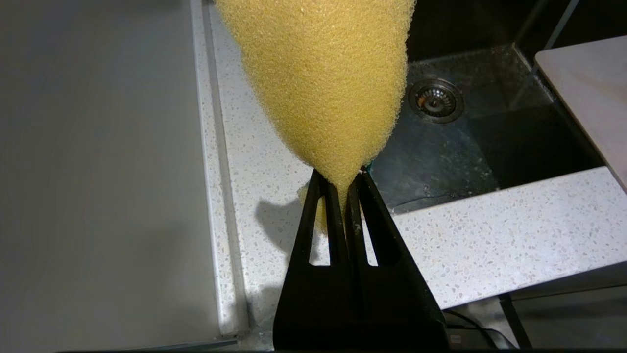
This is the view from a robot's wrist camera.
point (542, 247) observed depth: 0.328m
extra camera distance point (209, 44) compared to point (446, 269): 0.078m
direct distance point (574, 63)–point (542, 247): 0.291m
sensor-to-point (489, 293) distance: 0.311m
point (509, 304)–point (594, 222) distance: 0.870m
